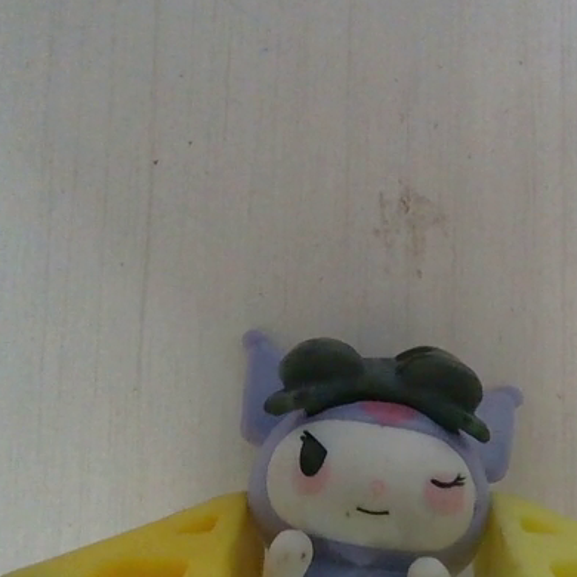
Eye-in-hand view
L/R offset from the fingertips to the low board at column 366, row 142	left 0.1 cm
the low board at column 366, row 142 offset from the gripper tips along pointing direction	4.6 cm
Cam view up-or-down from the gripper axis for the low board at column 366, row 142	up
